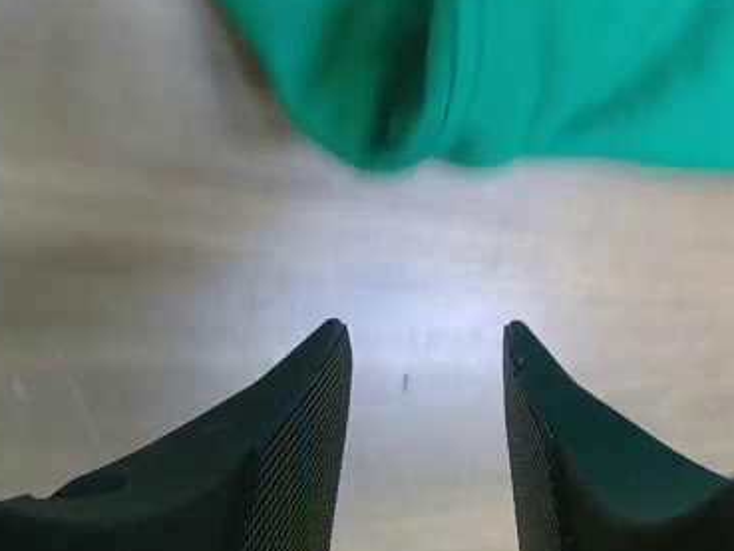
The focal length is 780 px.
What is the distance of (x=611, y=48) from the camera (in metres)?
0.19

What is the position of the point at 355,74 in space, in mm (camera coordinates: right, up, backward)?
(-2, 43, -165)

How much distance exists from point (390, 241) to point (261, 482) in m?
0.11

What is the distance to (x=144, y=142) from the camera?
16.5cm

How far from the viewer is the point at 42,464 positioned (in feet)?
0.58

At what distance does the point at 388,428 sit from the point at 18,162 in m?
0.11

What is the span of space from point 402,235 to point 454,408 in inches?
2.15

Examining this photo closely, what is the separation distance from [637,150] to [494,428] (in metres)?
0.09

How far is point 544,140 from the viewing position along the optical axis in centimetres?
19.0

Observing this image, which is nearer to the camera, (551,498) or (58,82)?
(551,498)

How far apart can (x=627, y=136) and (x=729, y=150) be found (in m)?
0.05

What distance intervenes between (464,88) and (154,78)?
2.49 inches

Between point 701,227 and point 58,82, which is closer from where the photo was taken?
point 58,82

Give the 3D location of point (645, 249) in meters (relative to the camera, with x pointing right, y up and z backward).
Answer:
(0.086, 0.008, -0.231)

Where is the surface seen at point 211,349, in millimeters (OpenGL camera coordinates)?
(-35, -17, -184)

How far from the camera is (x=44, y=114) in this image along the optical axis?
6.16 inches

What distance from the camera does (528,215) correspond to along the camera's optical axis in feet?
0.69

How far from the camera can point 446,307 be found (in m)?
0.21

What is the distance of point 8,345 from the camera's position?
16.7cm

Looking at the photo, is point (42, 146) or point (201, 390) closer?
point (42, 146)

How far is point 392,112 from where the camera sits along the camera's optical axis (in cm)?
16.8

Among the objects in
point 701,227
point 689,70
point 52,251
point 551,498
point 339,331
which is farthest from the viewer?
point 701,227

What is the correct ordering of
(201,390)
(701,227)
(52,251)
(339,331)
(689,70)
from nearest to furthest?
1. (339,331)
2. (52,251)
3. (201,390)
4. (689,70)
5. (701,227)
